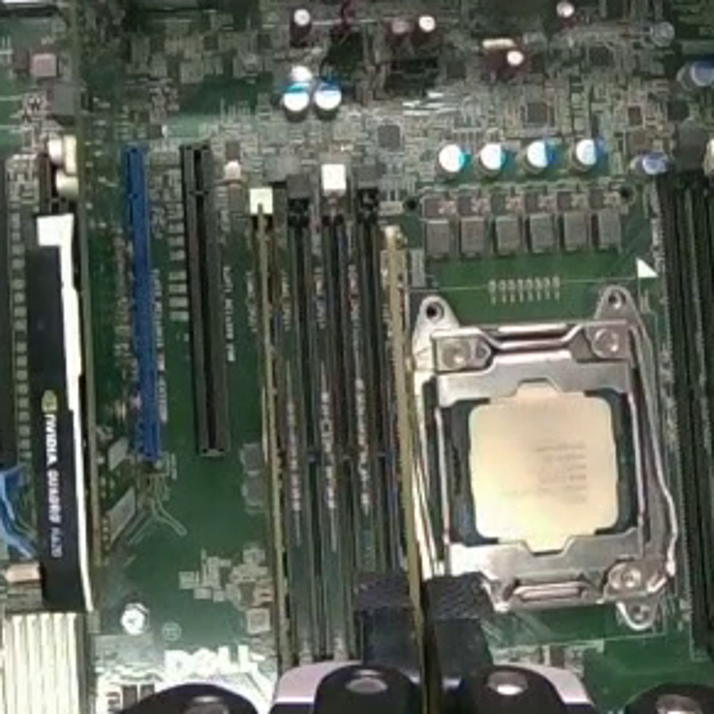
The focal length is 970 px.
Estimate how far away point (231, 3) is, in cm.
29.5
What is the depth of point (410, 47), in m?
0.29
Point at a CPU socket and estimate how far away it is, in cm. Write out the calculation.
Pixel: (538, 415)
Opposite edges: (536, 324), (556, 606)
Apparent span = √((556 - 536)² + (606 - 324)²) = 283 px
Actual span ≈ 8.3 cm
Distance from the camera = focal length · actual span / apparent span = 970 · 8.3 / 283 = 28.4 cm
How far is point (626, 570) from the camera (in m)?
0.28
